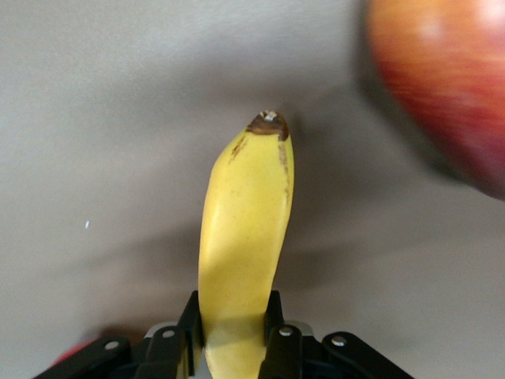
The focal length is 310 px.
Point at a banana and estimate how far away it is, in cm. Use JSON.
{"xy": [249, 193], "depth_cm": 11.0}
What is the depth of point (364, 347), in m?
0.105
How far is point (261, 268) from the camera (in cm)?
12.2
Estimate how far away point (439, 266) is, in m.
0.186
